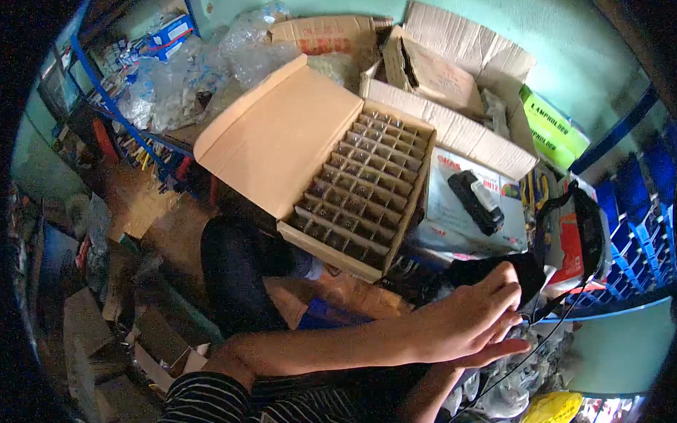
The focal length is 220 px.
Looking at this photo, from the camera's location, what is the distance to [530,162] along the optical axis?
0.910ft

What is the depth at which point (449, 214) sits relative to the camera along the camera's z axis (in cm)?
28.7

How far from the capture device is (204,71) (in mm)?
436

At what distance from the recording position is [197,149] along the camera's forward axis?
0.227m

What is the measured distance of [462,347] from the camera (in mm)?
162

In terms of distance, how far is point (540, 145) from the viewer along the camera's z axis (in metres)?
0.379

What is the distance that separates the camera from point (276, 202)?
26.4 centimetres

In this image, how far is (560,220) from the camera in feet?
1.056

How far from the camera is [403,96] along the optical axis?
31.8cm

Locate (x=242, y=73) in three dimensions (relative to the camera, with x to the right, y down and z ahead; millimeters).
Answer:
(-207, -295, 379)

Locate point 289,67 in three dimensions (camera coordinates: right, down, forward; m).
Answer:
(-0.080, -0.228, 0.295)

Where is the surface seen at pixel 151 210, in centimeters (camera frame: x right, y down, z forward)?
(-141.6, -2.1, 124.8)
